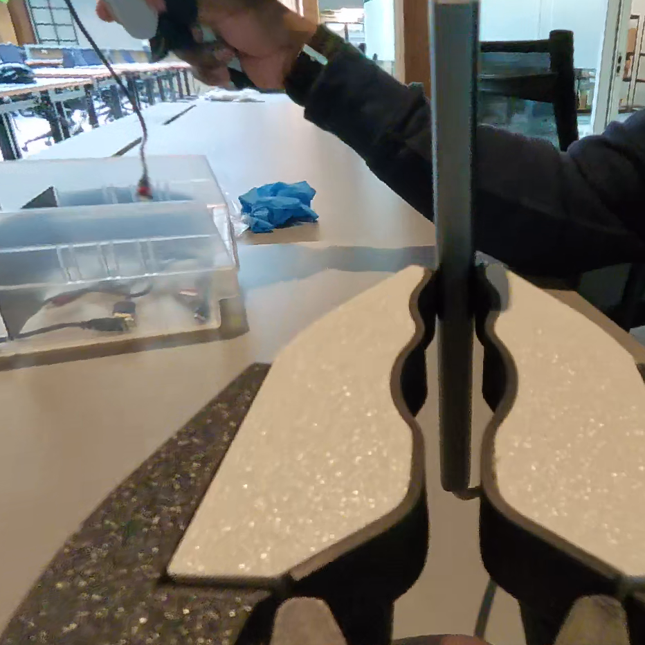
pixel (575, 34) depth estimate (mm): 3013
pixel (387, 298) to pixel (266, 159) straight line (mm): 1198
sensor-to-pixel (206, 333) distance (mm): 462
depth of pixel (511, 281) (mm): 110
